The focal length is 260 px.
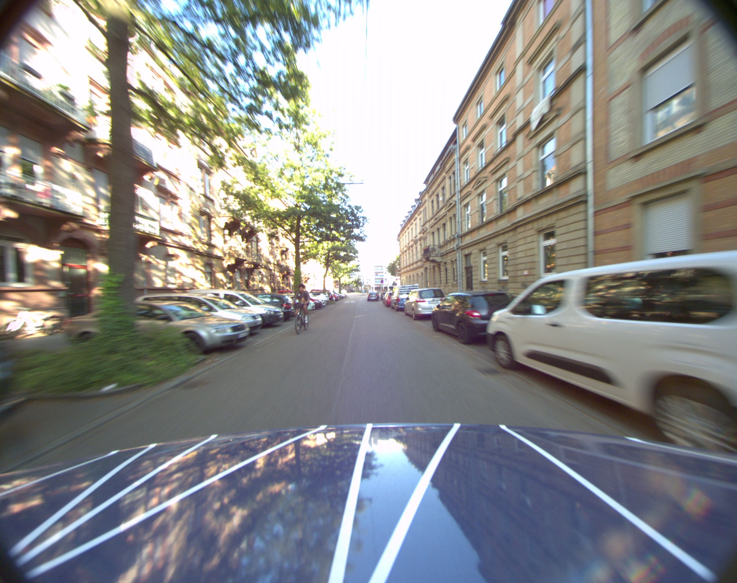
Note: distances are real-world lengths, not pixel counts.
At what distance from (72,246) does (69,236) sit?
4.36 feet

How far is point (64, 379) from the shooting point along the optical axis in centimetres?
414

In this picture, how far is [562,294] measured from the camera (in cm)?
356

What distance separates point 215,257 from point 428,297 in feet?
56.0

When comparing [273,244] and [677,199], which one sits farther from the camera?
[273,244]

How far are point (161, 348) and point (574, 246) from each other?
12.9 metres

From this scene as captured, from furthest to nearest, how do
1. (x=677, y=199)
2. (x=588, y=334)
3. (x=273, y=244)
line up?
(x=273, y=244) > (x=677, y=199) > (x=588, y=334)

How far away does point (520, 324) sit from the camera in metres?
4.18

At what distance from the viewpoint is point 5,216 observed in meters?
8.02

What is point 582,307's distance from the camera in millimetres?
3202

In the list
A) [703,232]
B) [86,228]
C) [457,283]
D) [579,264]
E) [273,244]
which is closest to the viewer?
[703,232]

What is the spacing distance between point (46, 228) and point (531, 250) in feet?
64.7

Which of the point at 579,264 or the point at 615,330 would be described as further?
the point at 579,264

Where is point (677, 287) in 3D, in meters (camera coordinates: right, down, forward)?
(2.73, -0.06, 2.30)

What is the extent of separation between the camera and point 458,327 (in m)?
7.56

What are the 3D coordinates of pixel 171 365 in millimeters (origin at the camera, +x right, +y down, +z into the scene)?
(-4076, 1449, 5300)

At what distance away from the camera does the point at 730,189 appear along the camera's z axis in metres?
5.60

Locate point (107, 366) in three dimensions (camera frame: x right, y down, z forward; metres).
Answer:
(-4.80, 1.31, 4.74)

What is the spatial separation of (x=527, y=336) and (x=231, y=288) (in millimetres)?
25015

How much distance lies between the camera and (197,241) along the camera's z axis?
61.2ft

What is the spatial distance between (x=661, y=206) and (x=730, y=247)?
1.94m

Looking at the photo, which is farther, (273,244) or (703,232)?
(273,244)

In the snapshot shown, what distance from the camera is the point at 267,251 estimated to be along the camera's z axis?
32.9 metres
